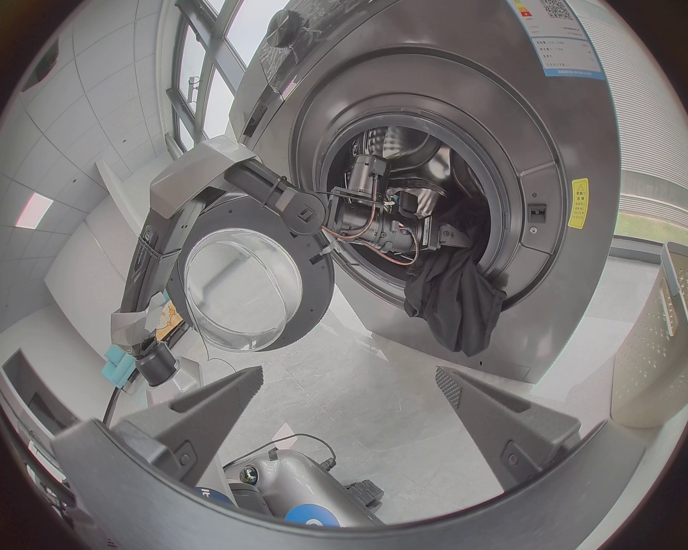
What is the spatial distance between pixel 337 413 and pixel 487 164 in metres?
0.698

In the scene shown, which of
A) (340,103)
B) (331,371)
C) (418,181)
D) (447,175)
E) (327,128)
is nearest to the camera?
(340,103)

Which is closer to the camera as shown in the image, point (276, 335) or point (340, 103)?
point (340, 103)

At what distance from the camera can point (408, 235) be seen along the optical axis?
0.263 meters

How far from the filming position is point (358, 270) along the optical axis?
467 millimetres

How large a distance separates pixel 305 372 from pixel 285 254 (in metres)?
0.547

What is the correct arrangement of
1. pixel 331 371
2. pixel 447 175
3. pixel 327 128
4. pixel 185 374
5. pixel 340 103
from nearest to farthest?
pixel 340 103 → pixel 327 128 → pixel 185 374 → pixel 447 175 → pixel 331 371

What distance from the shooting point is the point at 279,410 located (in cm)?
61.2

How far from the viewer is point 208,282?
0.371 meters

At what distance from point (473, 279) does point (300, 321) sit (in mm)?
414

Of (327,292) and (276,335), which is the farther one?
(327,292)

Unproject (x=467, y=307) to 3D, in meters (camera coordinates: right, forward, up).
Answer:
(0.195, 0.261, -0.051)

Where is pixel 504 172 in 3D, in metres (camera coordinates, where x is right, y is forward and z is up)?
(0.165, 0.140, 0.106)

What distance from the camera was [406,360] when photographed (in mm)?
561

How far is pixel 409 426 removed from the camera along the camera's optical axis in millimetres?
399

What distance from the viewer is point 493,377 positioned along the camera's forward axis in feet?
1.239

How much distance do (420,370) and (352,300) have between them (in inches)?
12.17

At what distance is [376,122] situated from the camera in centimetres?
18.4

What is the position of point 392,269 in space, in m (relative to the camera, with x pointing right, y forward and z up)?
(0.107, 0.410, 0.013)

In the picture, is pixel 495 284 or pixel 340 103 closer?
pixel 340 103

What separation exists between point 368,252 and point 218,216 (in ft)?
1.103

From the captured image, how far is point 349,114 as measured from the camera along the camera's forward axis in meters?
0.194

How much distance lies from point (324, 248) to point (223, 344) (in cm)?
33.1
